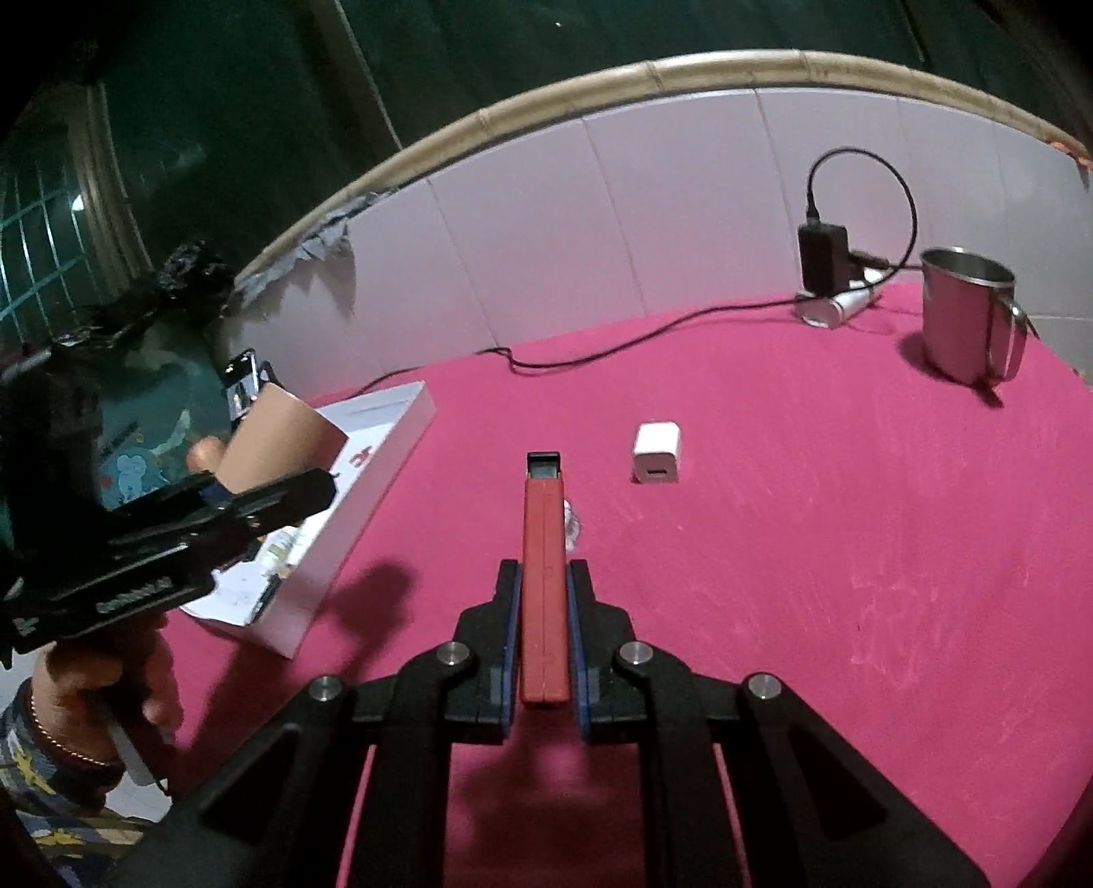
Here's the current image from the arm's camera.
Prompt: How wide do my fingers need to spread to hold the white charger cube?
1: 5.8 cm 2: 2.8 cm 3: 12.0 cm
Response: 2

Prompt: Tell me the distance from the camera to the white charger cube.
1: 24.9 cm 2: 46.9 cm 3: 166.3 cm 4: 88.3 cm
Response: 1

